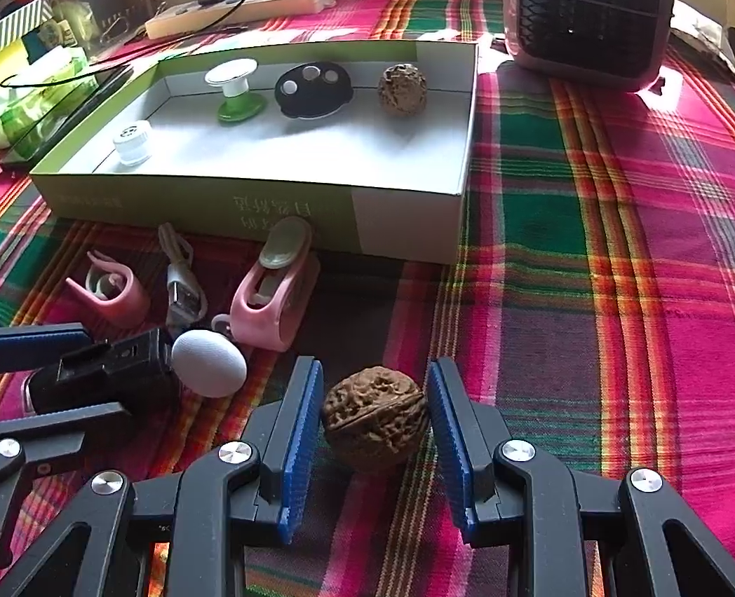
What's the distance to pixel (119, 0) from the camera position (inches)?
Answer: The depth is 18.5 inches.
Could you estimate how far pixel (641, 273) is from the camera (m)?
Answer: Close to 0.150 meters.
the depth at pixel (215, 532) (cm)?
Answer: 6.0 centimeters, roughly.
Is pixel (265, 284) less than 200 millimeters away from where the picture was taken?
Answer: Yes
